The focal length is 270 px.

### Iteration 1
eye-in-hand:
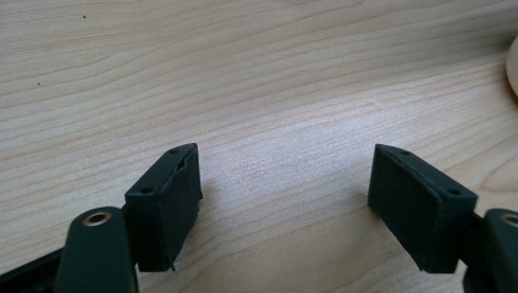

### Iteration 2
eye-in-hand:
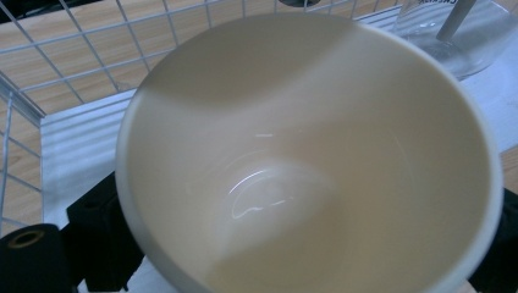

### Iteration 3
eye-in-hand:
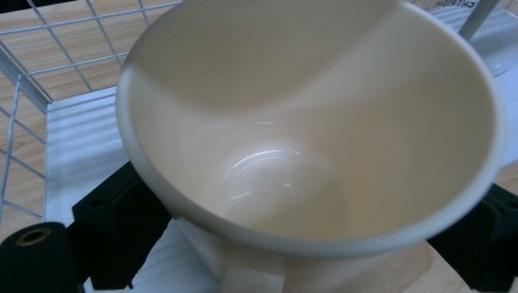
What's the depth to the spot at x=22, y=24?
Close to 0.242 meters.
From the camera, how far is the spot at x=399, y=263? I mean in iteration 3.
It's roughly 0.137 meters from the lens.
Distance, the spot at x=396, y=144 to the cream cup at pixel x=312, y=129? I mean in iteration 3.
About 0.040 meters.
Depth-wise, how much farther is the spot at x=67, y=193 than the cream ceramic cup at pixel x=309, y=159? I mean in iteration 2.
The spot at x=67, y=193 sits 0.026 meters further back.
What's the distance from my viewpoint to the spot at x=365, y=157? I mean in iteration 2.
Depth: 0.101 meters.
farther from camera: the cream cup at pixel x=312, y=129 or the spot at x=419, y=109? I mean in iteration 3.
I think the cream cup at pixel x=312, y=129.
